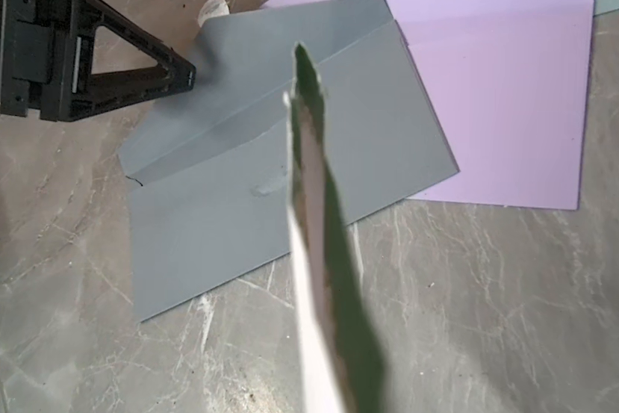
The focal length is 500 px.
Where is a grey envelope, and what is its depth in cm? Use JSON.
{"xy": [204, 154], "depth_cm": 35.4}
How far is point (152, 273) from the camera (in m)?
0.34
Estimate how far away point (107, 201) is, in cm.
37.9
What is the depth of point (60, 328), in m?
0.35
